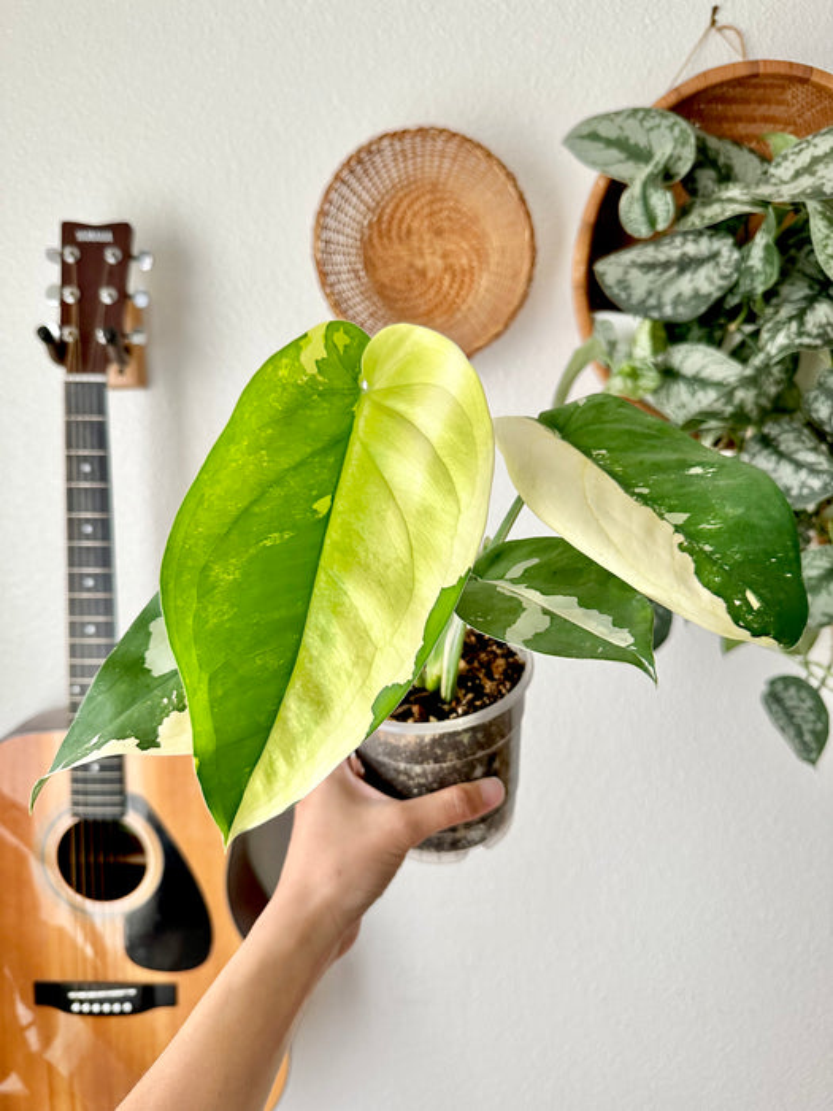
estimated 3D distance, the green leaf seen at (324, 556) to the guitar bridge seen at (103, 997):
0.88 m
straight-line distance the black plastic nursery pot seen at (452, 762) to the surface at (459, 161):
0.65 m
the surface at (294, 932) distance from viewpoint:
0.92 m
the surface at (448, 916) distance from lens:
1.43 m
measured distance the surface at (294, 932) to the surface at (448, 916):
0.54 m
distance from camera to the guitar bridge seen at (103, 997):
1.27 m
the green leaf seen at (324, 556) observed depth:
0.57 m
